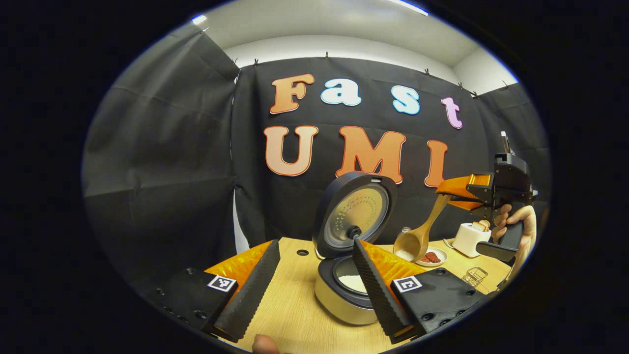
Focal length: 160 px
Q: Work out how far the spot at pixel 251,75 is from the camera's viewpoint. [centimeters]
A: Depth: 84.7 centimeters.
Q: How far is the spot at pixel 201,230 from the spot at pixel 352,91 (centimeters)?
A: Approximately 120.0 centimeters.
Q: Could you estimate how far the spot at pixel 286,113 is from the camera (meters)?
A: 0.825 meters from the camera.
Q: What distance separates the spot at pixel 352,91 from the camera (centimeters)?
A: 75.6 centimeters.
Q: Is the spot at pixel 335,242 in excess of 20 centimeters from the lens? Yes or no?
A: yes
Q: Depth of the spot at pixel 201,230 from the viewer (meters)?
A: It's about 0.617 meters away.
